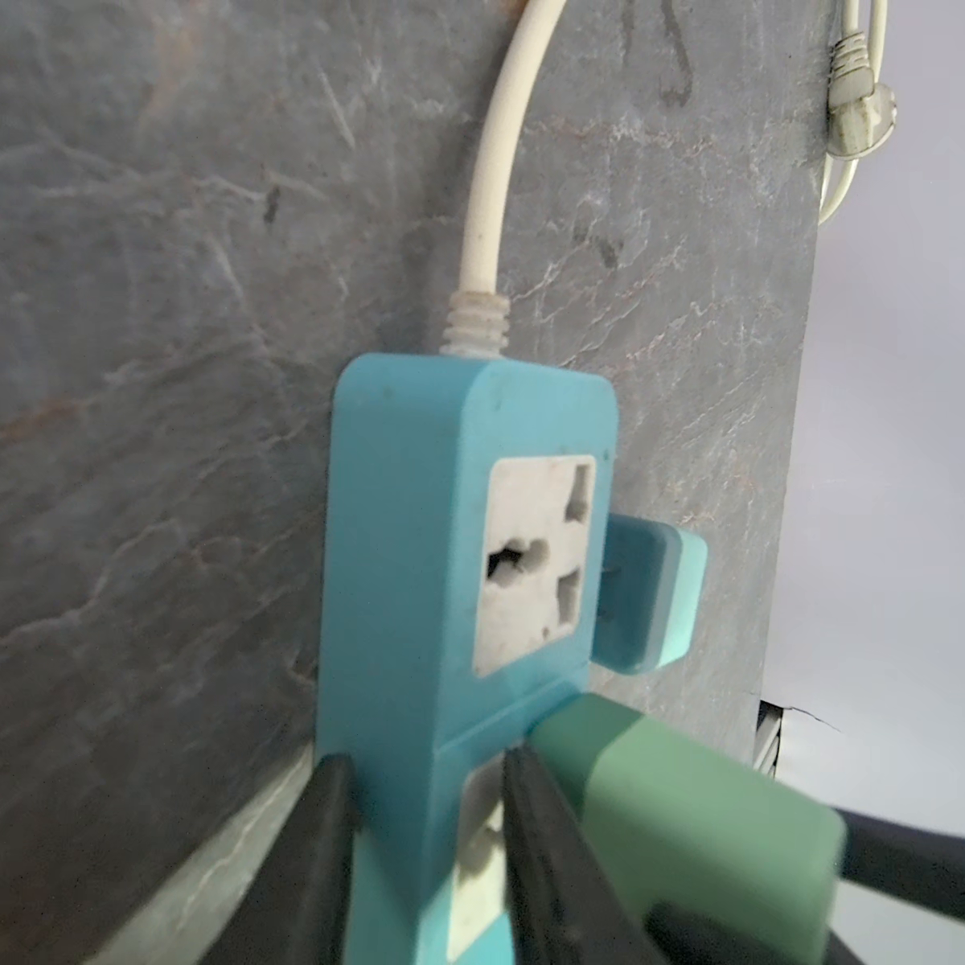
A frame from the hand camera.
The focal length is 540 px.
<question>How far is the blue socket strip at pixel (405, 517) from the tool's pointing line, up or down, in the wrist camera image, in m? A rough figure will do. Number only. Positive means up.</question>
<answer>0.05</answer>
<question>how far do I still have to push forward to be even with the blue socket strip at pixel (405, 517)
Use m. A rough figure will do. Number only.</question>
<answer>0.01</answer>
